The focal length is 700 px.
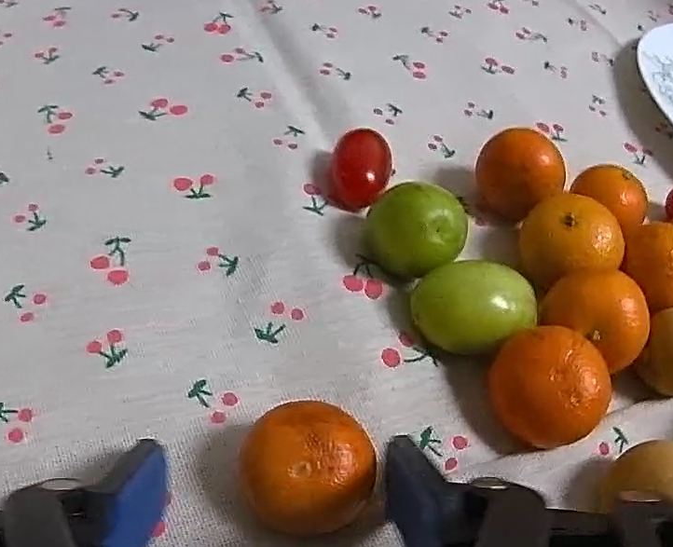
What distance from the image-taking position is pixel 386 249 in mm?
202

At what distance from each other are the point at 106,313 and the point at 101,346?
1.1 cm

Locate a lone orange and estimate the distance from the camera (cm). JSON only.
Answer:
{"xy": [306, 465], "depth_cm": 14.6}

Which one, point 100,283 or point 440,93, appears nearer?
point 100,283

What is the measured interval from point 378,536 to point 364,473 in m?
0.020

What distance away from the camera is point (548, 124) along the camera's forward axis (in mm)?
285

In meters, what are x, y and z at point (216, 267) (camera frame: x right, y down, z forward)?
(-0.036, -0.002, 0.208)

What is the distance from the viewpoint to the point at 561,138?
280mm

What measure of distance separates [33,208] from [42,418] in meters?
0.079

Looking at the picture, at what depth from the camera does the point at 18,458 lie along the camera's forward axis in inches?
6.25

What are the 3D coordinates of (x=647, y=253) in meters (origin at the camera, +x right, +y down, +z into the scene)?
(0.099, -0.006, 0.206)

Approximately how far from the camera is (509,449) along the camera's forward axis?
0.179 metres

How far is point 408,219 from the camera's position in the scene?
0.650ft

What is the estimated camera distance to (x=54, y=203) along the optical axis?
0.216m

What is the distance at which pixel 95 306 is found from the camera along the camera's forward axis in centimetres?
19.3

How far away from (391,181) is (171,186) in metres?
0.076

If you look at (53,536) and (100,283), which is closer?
(53,536)

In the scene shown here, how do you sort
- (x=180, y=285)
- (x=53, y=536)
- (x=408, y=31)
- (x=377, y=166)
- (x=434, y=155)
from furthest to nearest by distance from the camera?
(x=408, y=31), (x=434, y=155), (x=377, y=166), (x=180, y=285), (x=53, y=536)
